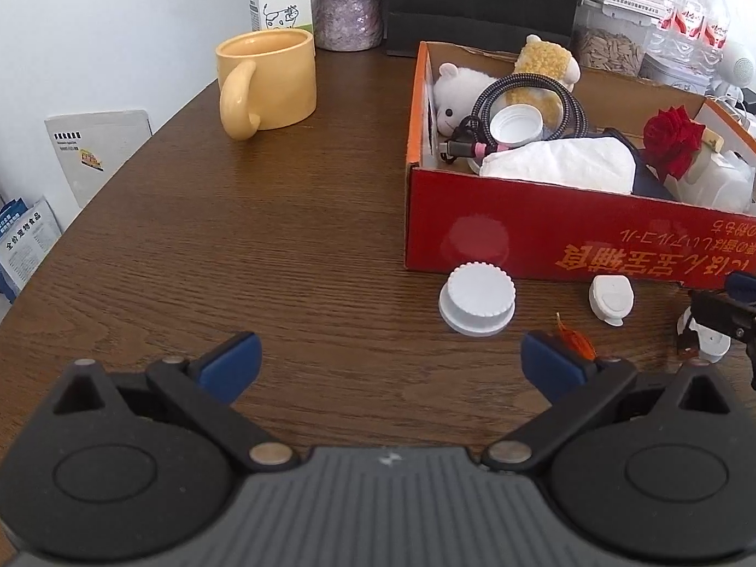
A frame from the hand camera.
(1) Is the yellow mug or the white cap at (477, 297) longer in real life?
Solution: the yellow mug
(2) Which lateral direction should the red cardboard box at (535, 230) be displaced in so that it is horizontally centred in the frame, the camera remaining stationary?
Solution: left
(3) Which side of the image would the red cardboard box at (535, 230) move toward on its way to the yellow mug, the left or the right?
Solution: left
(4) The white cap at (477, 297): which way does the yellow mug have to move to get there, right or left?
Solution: right
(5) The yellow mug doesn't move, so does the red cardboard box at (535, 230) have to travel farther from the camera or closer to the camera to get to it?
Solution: farther
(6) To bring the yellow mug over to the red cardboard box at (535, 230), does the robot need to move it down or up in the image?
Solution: down
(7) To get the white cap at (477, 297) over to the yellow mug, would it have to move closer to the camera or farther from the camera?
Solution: farther
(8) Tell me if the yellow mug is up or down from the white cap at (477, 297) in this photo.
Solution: up
